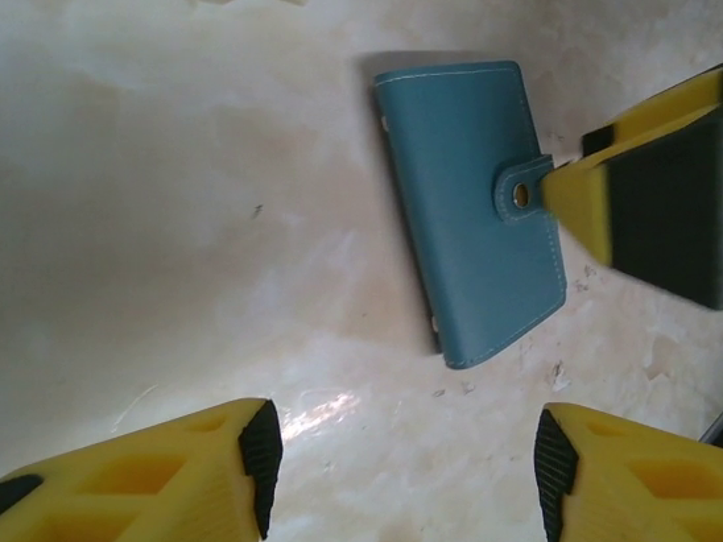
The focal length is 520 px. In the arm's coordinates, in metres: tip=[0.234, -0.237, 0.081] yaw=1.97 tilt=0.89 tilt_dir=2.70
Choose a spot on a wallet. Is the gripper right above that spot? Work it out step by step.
Wallet: pixel (471, 207)
Where the gripper would land: (241, 374)
Offset right in the image ≈ 0.075 m
Offset up in the image ≈ 0.053 m
Image right, in the arm's axes = (cos(yaw), sin(yaw)) = (cos(1.97), sin(1.97)) = (-0.389, 0.921)
Image up, in the arm's axes = (-sin(yaw), cos(yaw)) = (-0.921, -0.389)
Move = offset right * image right + offset up * image up = 0.075 * (-0.389, 0.921) + 0.053 * (-0.921, -0.389) = (-0.078, 0.048) m
Goal = tip + move = (0.234, -0.237) + (-0.078, 0.048) = (0.156, -0.189) m
Length of the move = sqrt((-0.078)^2 + 0.048^2) = 0.092 m
Lined up (within 0.02 m)? 0.092 >= 0.02, so no
